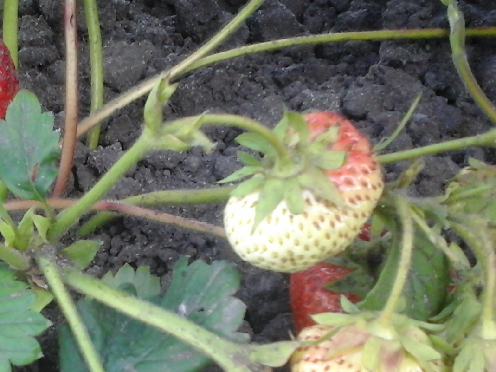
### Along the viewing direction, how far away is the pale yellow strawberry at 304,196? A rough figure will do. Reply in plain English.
In this image, the depth of the pale yellow strawberry at 304,196 is roughly 18 cm.

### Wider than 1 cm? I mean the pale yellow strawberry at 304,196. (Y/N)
Y

